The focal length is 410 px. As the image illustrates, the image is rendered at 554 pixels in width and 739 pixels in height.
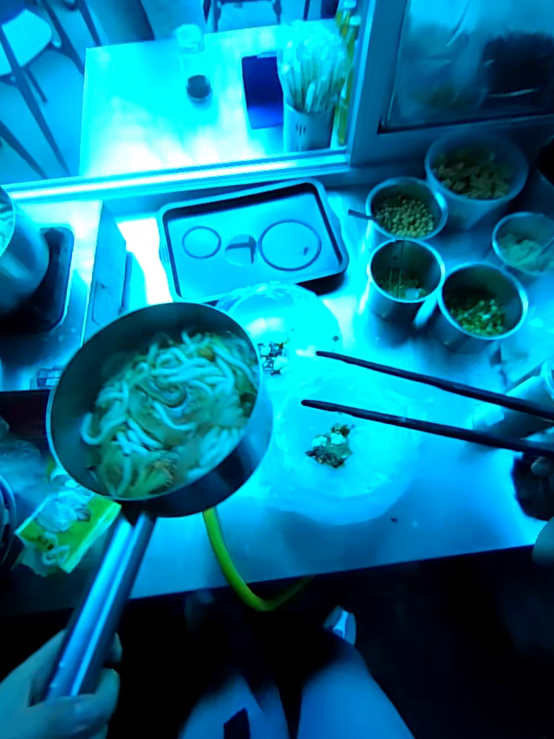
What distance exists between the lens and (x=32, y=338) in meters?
0.591

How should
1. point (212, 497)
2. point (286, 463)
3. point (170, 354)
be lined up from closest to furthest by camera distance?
1. point (212, 497)
2. point (170, 354)
3. point (286, 463)

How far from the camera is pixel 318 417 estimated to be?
0.602 meters

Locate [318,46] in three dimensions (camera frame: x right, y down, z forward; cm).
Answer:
(6.9, -53.8, 68.0)

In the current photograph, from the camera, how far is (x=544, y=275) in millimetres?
728

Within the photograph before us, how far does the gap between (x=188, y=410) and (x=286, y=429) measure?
208mm

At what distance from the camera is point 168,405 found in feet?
1.257

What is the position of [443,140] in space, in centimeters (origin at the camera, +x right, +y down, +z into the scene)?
(30.1, -41.3, 73.6)

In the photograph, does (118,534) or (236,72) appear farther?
(236,72)

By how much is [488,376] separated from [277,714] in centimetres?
62.3

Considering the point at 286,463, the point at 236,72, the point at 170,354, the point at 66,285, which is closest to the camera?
the point at 170,354

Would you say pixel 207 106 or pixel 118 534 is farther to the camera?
pixel 207 106

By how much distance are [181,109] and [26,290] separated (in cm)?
70.8

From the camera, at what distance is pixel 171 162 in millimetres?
892

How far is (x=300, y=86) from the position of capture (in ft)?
2.350

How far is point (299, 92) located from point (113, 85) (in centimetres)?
60.7

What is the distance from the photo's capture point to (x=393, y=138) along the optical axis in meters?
0.738

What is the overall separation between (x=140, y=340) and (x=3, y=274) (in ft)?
0.852

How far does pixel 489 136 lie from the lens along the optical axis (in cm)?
73.5

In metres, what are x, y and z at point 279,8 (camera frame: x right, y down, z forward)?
(0.011, -1.558, 1.759)

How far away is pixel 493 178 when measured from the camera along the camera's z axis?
737 millimetres

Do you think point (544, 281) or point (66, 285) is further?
point (544, 281)

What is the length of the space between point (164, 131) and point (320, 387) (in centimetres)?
75.1
